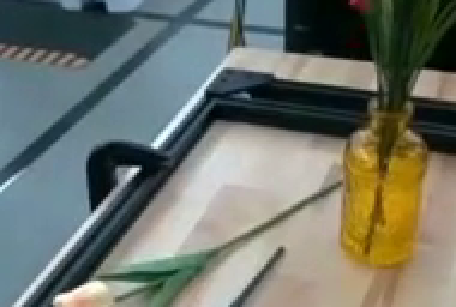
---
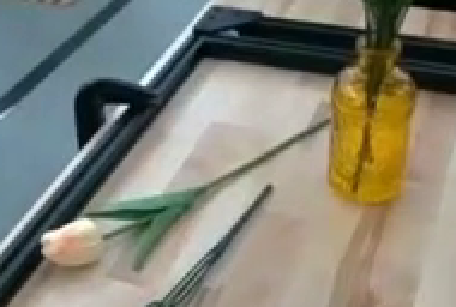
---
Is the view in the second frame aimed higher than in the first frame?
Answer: no
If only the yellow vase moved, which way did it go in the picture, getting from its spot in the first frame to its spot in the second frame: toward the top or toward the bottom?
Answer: toward the top
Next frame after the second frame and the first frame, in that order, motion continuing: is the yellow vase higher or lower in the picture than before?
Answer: lower
